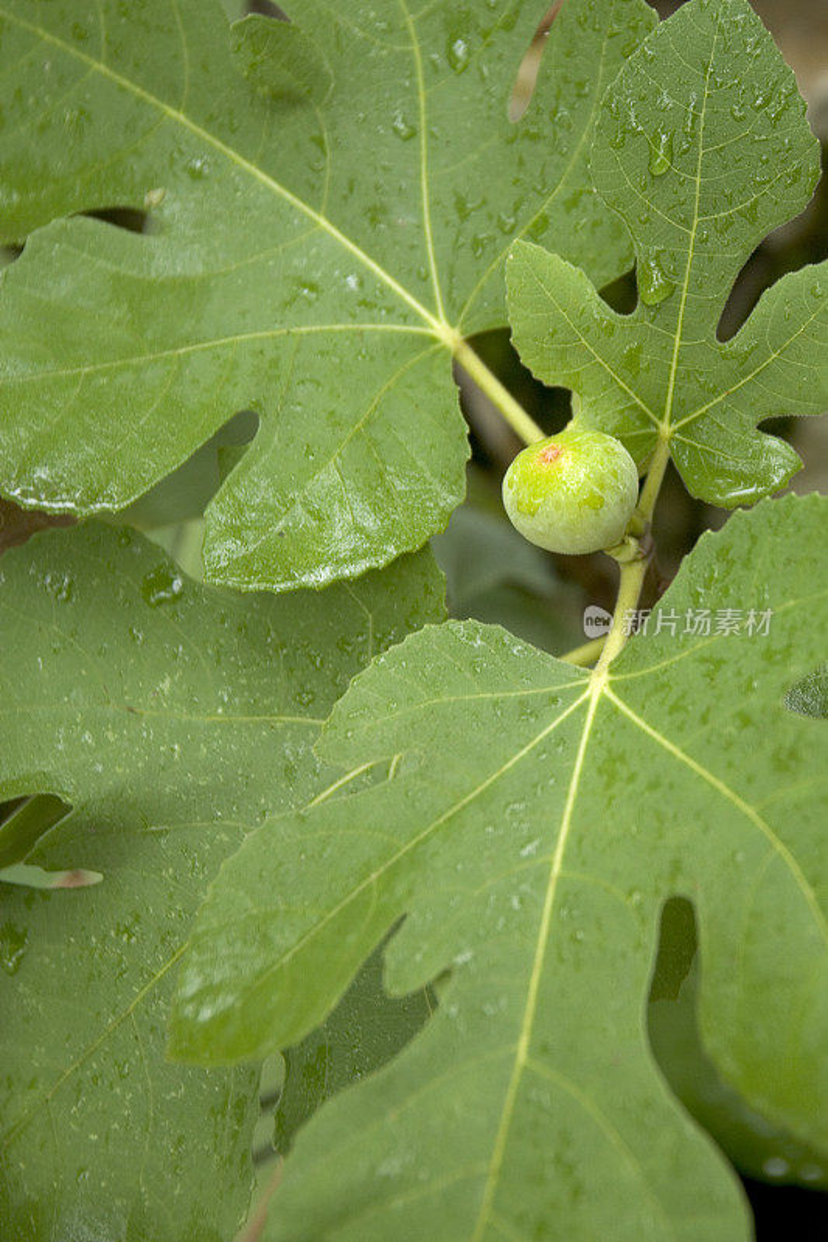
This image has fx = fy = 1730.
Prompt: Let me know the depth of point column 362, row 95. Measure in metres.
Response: It's 0.405 metres away.

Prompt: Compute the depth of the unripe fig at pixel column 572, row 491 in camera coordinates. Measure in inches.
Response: Approximately 13.8 inches.

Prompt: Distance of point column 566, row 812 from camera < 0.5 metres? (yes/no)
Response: Yes.

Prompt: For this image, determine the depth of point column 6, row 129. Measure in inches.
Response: 16.0 inches.

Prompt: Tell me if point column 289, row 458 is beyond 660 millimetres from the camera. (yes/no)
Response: No.

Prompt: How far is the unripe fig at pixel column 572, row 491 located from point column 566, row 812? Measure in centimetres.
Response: Roughly 6.5 centimetres in a straight line.

